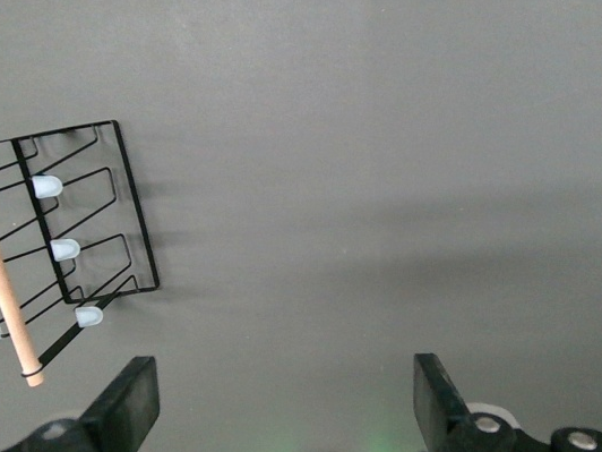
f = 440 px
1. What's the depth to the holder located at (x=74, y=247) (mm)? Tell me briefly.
The depth of the holder located at (x=74, y=247) is 505 mm.
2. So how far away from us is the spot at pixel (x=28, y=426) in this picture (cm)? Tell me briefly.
The spot at pixel (x=28, y=426) appears at a camera distance of 67.5 cm.
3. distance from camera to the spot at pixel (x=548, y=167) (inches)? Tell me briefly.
The camera sees the spot at pixel (x=548, y=167) at a depth of 20.9 in.
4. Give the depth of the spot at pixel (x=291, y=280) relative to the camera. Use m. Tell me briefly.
The z-distance from the camera to the spot at pixel (x=291, y=280) is 0.589 m.
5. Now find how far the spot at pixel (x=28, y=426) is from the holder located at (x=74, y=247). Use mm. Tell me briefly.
Between the holder located at (x=74, y=247) and the spot at pixel (x=28, y=426), the distance is 359 mm.
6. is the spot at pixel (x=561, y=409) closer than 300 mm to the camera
nope
